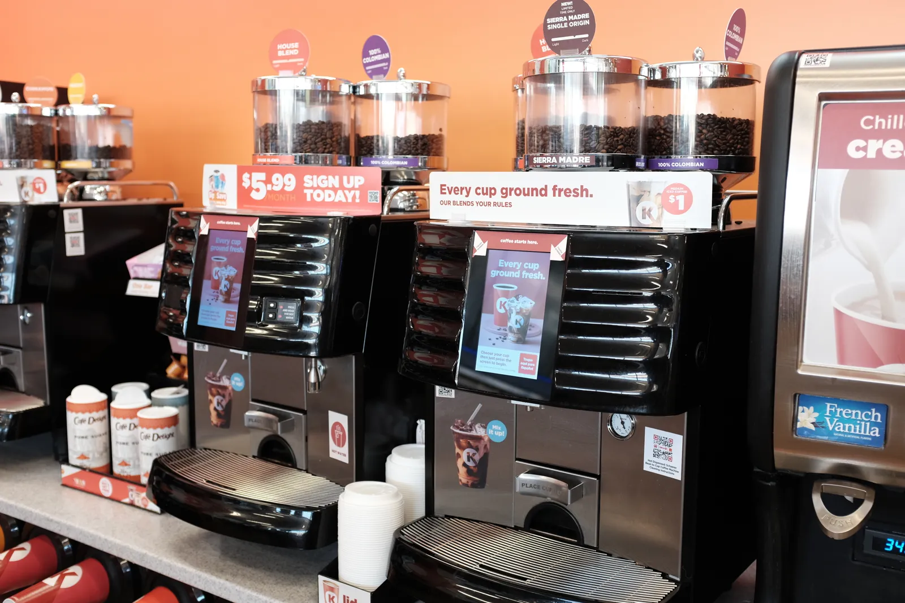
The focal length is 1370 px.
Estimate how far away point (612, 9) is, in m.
2.34
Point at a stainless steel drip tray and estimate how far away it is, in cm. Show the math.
Pixel: (247, 497)
Edges: (149, 474), (336, 519)
Apparent size = √((336 − 149)² + (519 − 474)²) = 192 px
Real size ≈ 29.1 cm
Depth = focal length × real size ÷ apparent size = 1370 × 29.1 ÷ 192 = 207.6 cm
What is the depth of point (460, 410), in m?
1.97
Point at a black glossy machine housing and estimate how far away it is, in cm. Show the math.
Pixel: (328, 325)
Edges: (251, 539), (339, 217)
Apparent size = √((339 − 251)² + (539 − 217)²) = 334 px
Real size ≈ 50.4 cm
Depth = focal length × real size ÷ apparent size = 1370 × 50.4 ÷ 334 = 206.7 cm
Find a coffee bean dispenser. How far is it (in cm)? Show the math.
Pixel: (702, 117)
Edges: (682, 60), (726, 187)
Apparent size = √((726 − 682)² + (187 − 60)²) = 134 px
Real size ≈ 19.1 cm
Depth = focal length × real size ÷ apparent size = 1370 × 19.1 ÷ 134 = 195.3 cm
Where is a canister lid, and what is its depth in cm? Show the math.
Pixel: (584, 65)
Edges: (522, 68), (645, 63)
Apparent size = √((645 − 522)² + (68 − 63)²) = 123 px
Real size ≈ 17.4 cm
Depth = focal length × real size ÷ apparent size = 1370 × 17.4 ÷ 123 = 193.8 cm
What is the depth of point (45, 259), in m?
2.53
